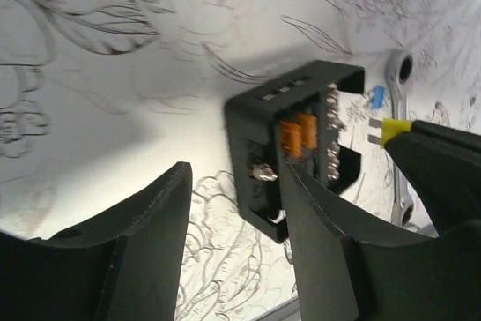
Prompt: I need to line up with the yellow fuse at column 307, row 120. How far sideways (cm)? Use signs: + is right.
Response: +4.3

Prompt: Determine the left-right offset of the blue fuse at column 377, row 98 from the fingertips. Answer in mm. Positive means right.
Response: +124

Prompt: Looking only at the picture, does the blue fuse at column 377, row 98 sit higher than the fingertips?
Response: yes

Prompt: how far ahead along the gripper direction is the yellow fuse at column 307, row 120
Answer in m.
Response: 0.041

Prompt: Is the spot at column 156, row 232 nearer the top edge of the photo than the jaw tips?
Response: no

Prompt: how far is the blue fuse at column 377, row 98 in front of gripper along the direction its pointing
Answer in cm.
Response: 12.7

